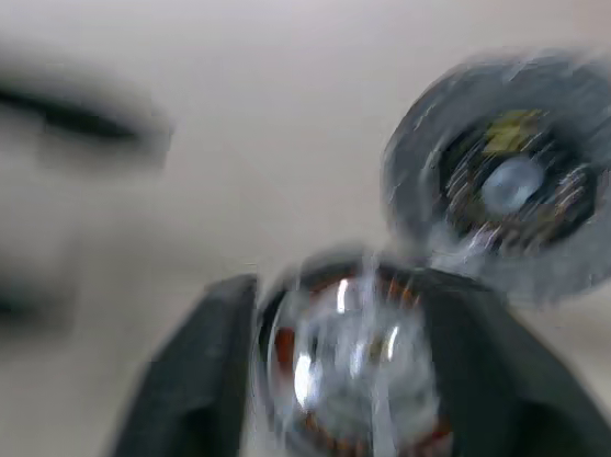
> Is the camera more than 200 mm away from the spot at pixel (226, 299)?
No
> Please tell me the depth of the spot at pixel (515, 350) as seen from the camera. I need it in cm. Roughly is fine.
7 cm, roughly.
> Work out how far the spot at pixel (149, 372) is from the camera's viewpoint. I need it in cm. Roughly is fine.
I'd estimate 7 cm.
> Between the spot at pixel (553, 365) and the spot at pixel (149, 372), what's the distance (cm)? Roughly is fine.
That's roughly 7 cm.
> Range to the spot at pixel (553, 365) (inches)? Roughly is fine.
Looks like 3 in.
